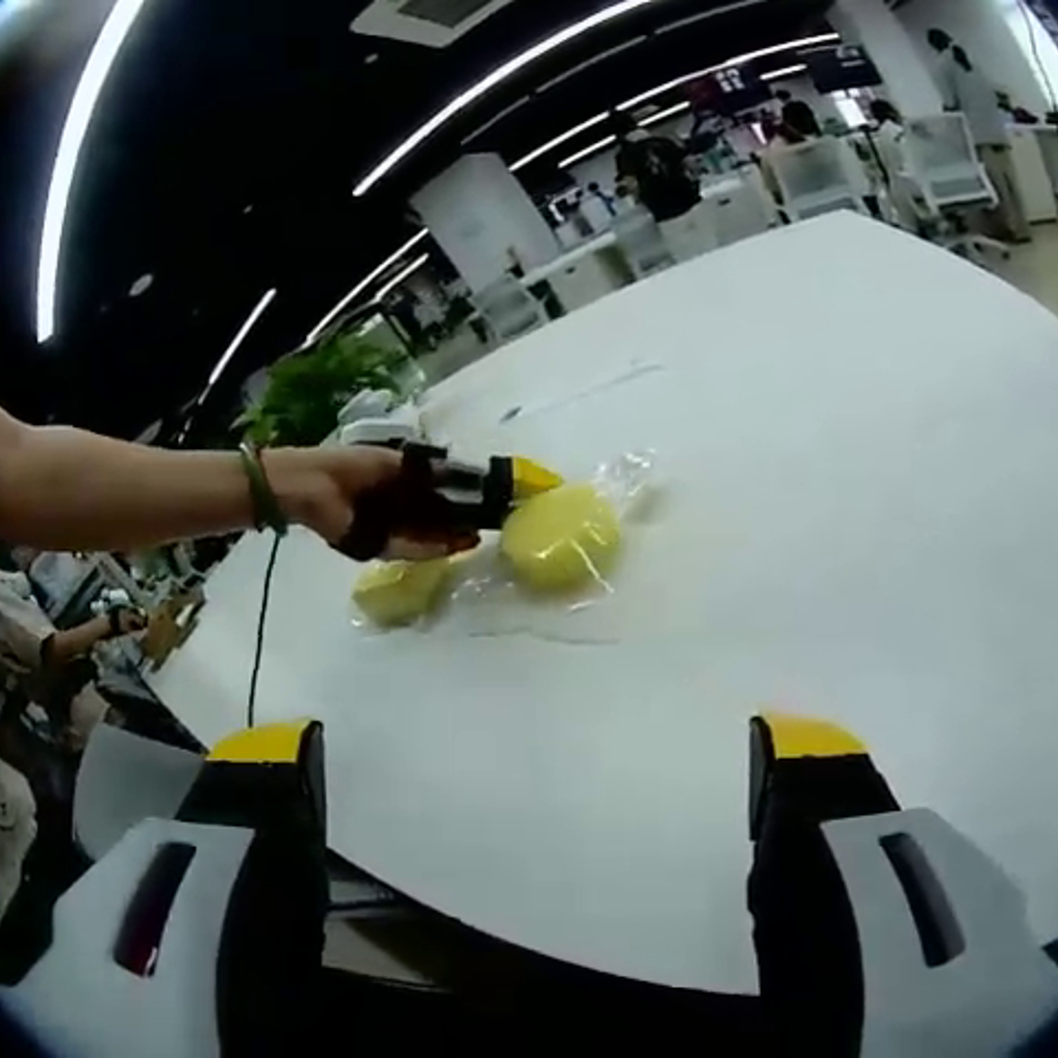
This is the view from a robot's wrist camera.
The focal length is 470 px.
| the pale yellow block @ (563, 534) grip opening (centimetres) | 8.1 |
